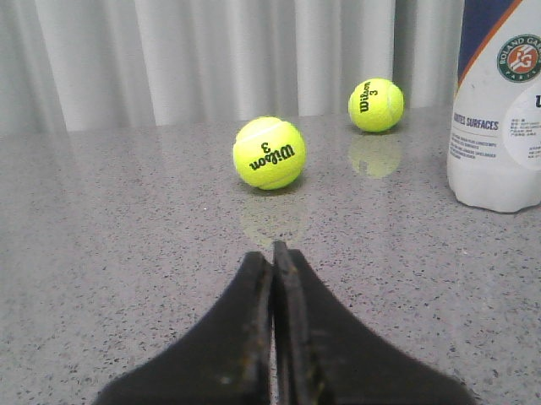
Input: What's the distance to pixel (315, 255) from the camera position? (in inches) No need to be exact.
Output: Maybe 11 inches.
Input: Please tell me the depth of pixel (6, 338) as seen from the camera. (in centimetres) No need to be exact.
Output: The camera is 23 centimetres from pixel (6, 338).
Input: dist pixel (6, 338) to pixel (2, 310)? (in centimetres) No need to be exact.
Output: They're about 3 centimetres apart.
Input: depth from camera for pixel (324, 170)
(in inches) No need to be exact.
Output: 17 inches, roughly.
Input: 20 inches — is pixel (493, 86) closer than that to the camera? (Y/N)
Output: Y
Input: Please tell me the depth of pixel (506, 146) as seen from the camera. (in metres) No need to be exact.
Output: It's roughly 0.29 metres from the lens.
